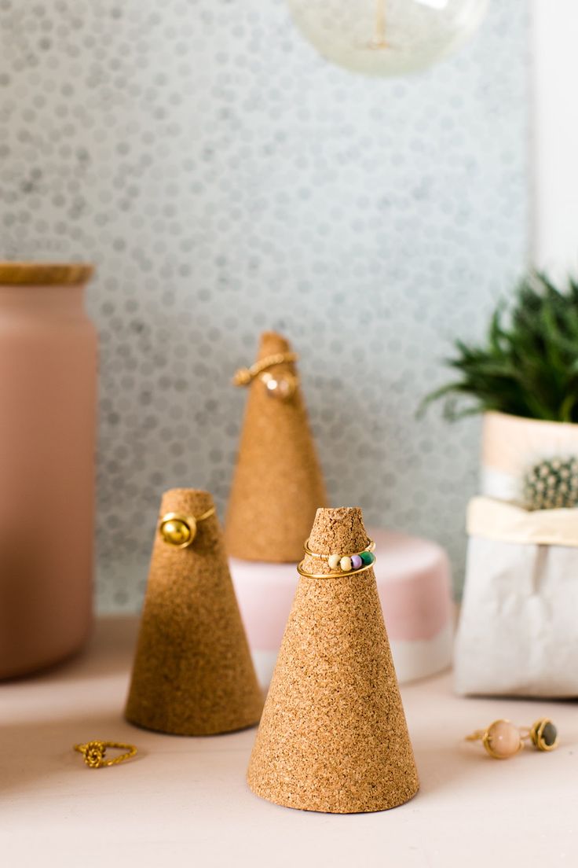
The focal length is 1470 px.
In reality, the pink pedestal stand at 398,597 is 6.7 centimetres wide.
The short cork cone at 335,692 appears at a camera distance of 36.7 centimetres.
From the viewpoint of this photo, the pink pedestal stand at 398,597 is 46.2 centimetres away.
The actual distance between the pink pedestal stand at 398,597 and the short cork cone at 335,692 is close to 9.9 centimetres.
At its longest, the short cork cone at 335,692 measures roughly 7.6 centimetres.
